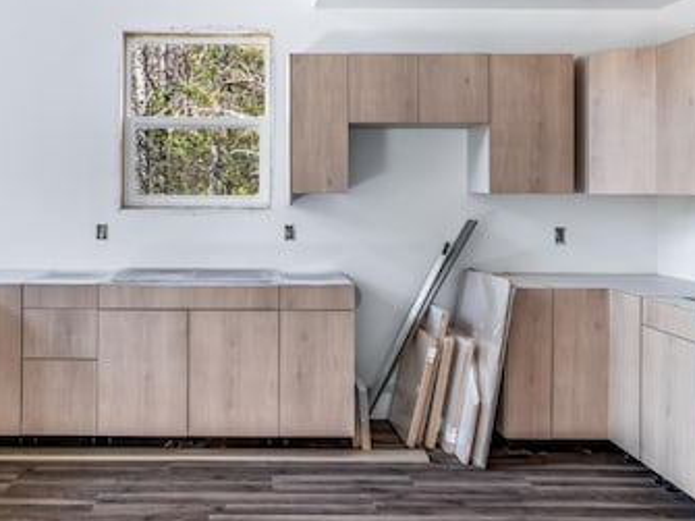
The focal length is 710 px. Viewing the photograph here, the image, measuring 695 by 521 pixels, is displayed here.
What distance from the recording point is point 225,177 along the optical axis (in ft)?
13.9

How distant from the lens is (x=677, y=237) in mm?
4309

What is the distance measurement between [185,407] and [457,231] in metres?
1.88

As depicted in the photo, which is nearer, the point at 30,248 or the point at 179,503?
the point at 179,503

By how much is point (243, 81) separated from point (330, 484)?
2.32 meters

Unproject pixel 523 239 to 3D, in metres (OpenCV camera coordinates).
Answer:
(1.03, -0.13, 4.42)

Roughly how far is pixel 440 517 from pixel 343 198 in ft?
6.11

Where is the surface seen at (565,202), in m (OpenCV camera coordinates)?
(1.28, -0.36, 4.43)

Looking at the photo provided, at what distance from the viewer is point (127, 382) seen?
3.65 metres

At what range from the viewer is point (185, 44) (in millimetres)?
4100

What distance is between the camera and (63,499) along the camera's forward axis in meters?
3.11

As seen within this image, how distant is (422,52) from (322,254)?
1.31 m

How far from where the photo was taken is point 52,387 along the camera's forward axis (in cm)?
361

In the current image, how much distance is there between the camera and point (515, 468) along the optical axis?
3.75 metres

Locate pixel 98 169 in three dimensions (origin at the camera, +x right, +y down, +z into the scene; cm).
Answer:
(-147, -54, 402)

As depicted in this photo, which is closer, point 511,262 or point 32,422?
point 32,422

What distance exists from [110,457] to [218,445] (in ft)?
1.86

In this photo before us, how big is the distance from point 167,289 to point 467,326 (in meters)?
1.69

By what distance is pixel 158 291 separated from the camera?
3640mm

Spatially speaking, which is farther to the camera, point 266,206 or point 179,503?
point 266,206

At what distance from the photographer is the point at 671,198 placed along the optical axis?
435cm
